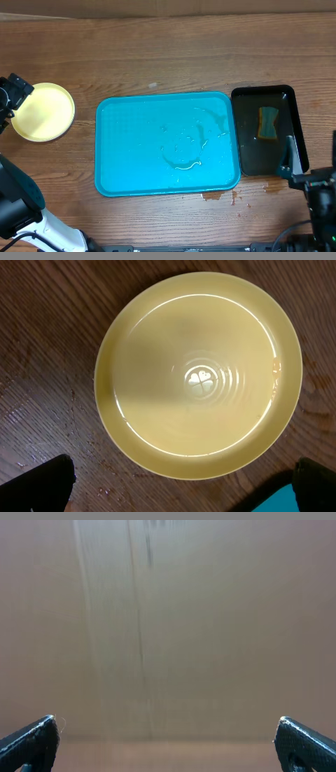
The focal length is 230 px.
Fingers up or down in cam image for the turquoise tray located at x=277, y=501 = down
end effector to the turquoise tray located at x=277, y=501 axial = 11.7 cm
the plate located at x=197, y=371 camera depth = 22.1 cm
